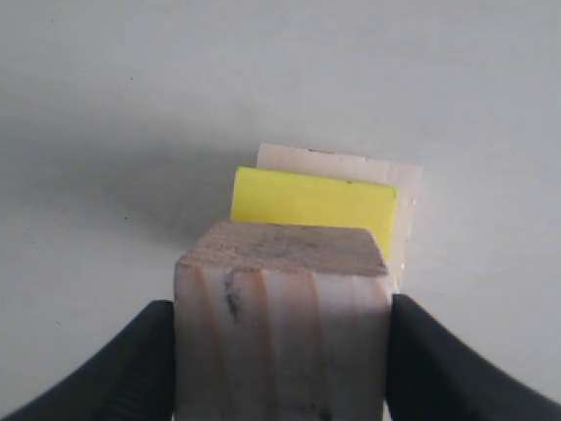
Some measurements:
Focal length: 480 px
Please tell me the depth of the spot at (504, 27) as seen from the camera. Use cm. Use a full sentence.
Measured from the camera, the spot at (504, 27) is 29.1cm away.
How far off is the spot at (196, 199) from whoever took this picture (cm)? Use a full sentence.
The camera depth at the spot at (196, 199) is 33.8cm.
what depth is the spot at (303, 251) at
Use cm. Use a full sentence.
The distance from the camera to the spot at (303, 251) is 11.8cm.
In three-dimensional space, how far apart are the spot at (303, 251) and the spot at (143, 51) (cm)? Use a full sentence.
The vector from the spot at (303, 251) to the spot at (143, 51) has a length of 27.5cm.
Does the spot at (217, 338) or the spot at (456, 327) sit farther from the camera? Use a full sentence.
Of the spot at (217, 338) and the spot at (456, 327), the one farther from the camera is the spot at (456, 327).
